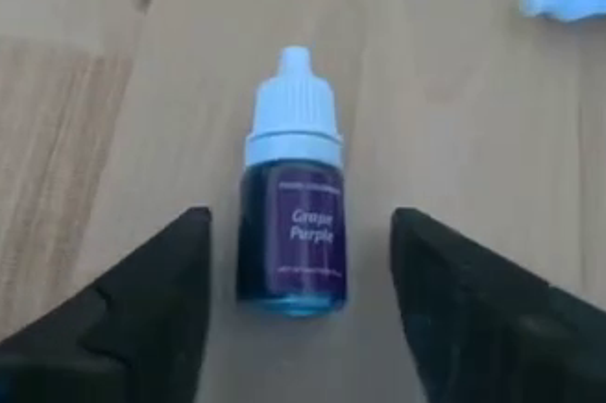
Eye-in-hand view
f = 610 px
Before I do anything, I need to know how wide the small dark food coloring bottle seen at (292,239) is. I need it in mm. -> 17 millimeters
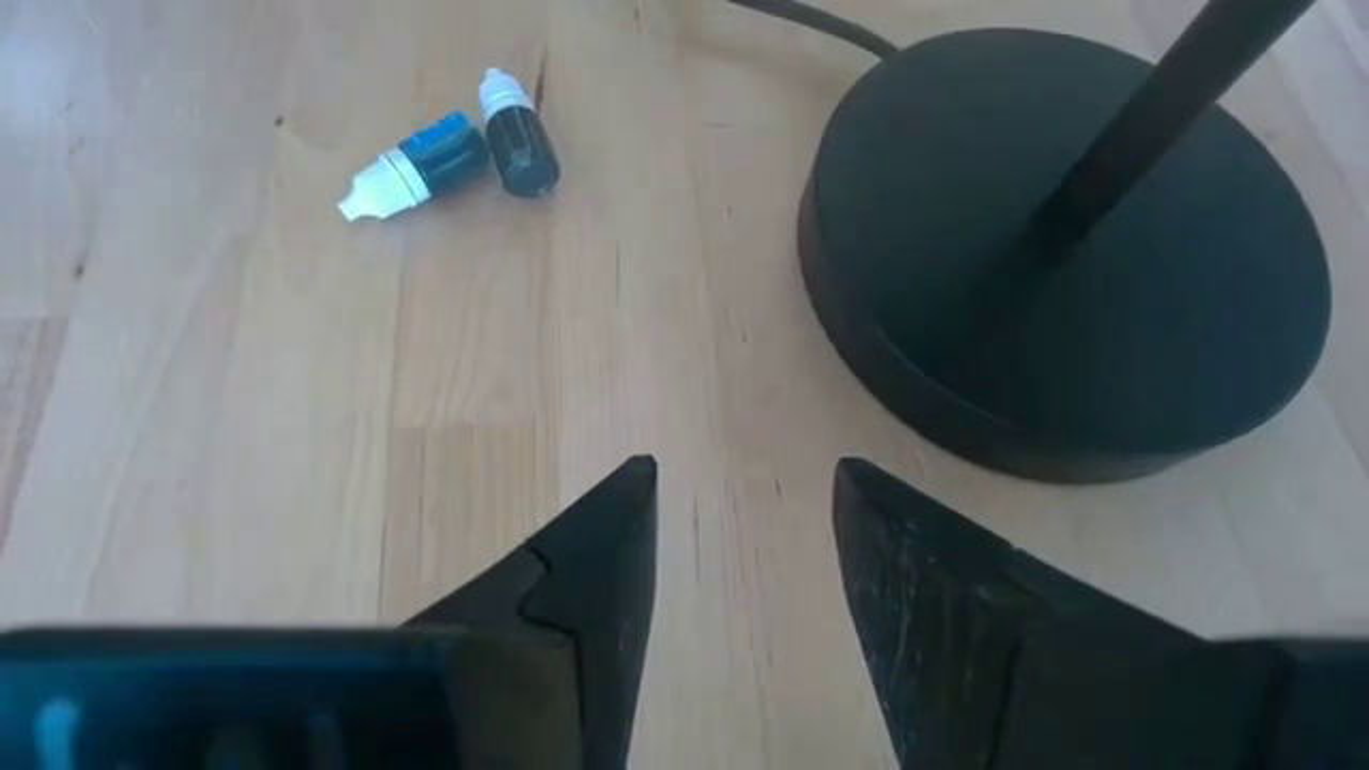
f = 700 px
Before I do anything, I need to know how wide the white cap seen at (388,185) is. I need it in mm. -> 15 millimeters
